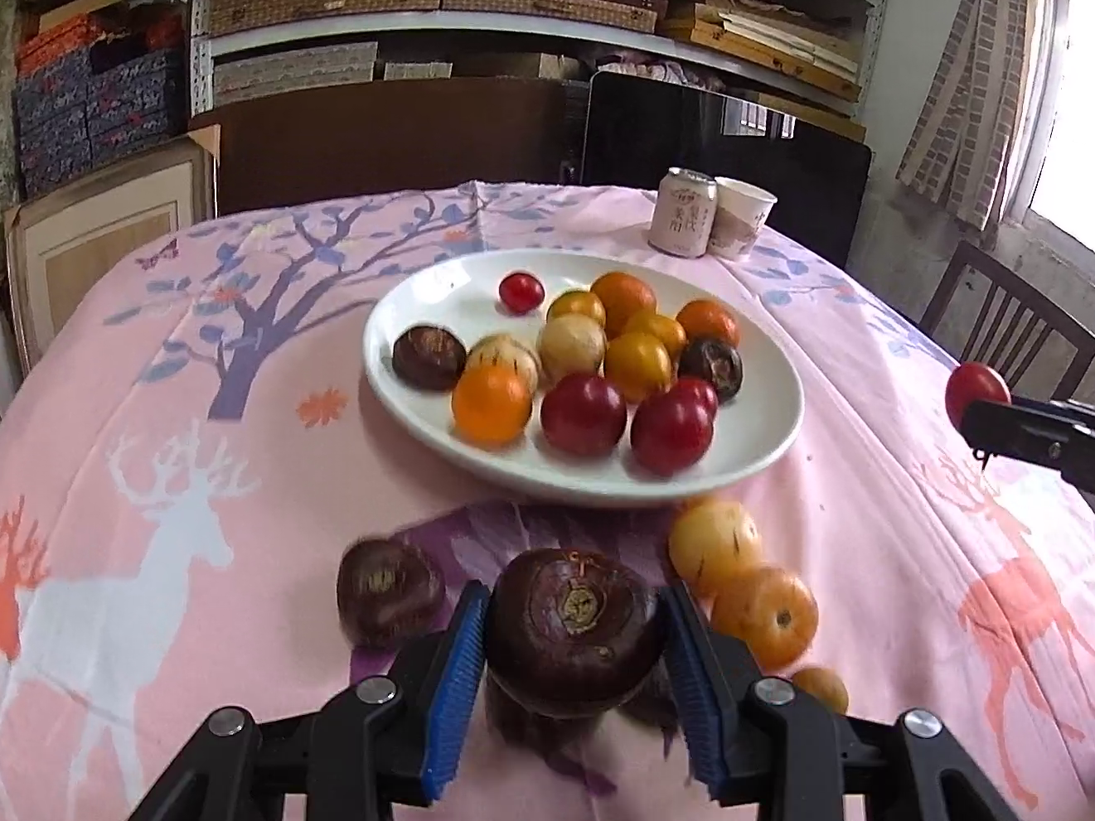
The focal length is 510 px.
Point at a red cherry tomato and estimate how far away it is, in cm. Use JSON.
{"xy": [582, 415], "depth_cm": 22.9}
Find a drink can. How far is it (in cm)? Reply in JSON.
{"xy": [688, 195], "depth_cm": 45.9}
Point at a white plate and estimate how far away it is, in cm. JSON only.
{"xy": [757, 427], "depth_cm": 27.6}
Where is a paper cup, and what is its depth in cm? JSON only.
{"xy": [743, 205], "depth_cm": 47.3}
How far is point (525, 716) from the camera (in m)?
0.16
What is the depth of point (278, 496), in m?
0.21
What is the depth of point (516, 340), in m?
0.26
